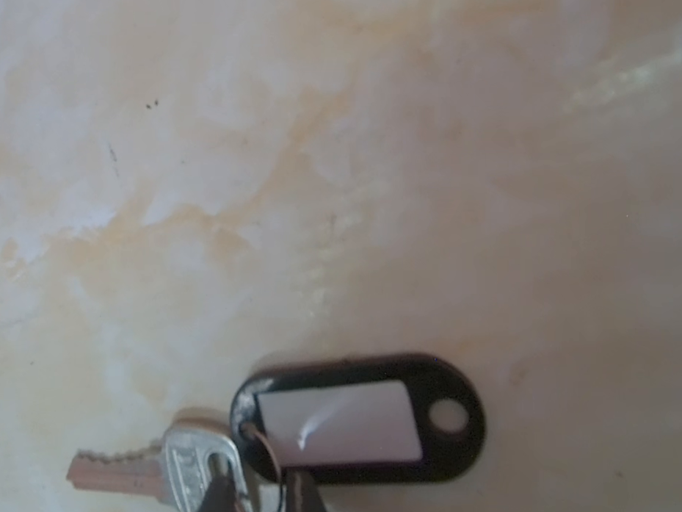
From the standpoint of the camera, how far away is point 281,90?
3.57 inches

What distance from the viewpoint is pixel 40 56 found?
0.337ft

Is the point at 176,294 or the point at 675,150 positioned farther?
the point at 176,294

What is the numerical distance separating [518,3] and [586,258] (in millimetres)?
38

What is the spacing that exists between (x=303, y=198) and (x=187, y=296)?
1.32 inches

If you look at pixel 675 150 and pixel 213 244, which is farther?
pixel 213 244

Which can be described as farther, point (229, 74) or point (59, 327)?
point (59, 327)

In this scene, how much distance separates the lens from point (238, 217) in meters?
0.098

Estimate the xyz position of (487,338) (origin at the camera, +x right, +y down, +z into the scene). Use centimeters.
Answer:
(2.4, 1.3, 9.1)

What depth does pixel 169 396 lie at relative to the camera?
11.0 centimetres

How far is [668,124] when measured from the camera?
0.079 meters

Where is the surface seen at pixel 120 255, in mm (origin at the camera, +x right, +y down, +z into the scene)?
(-51, 0, 106)

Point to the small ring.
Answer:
[274,506]

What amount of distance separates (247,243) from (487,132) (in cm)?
4.7

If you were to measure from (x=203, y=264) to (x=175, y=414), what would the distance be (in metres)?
0.035

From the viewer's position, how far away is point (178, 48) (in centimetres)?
9.4

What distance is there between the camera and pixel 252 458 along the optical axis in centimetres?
10.5

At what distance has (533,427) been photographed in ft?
0.301
